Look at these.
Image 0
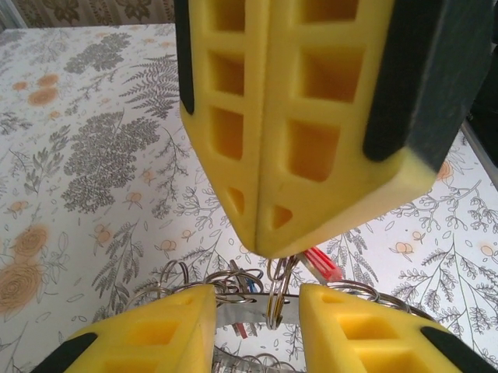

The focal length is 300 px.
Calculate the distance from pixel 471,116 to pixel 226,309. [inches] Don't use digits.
fourteen inches
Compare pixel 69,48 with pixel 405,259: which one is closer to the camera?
pixel 405,259
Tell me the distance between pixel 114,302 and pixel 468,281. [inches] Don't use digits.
eleven inches
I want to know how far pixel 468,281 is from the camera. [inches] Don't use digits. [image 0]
nine inches
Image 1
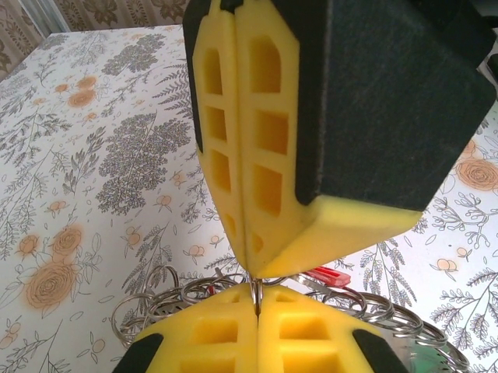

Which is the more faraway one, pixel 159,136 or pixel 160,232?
pixel 159,136
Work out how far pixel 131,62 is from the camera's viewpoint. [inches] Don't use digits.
nineteen inches
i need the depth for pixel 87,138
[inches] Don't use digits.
fifteen inches
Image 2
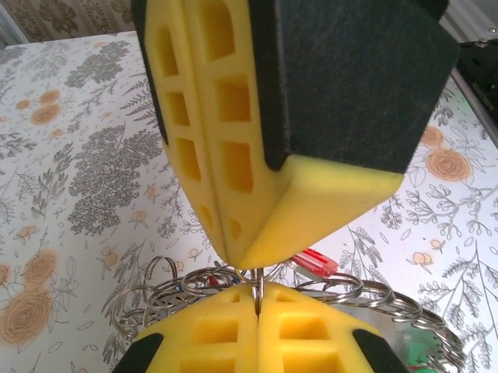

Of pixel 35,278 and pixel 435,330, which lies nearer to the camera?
pixel 435,330
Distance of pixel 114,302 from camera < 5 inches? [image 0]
no
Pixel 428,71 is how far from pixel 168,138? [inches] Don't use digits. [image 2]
two inches
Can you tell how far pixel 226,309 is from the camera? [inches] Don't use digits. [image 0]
five inches
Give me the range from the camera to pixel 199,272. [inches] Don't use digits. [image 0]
ten inches
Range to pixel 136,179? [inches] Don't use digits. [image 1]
thirteen inches
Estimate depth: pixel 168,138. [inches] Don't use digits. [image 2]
three inches
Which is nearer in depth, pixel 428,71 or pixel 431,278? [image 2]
pixel 428,71
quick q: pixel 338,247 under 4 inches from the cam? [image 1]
yes
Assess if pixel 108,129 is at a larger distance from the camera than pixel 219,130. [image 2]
yes
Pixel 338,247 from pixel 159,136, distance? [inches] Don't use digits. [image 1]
thirteen inches
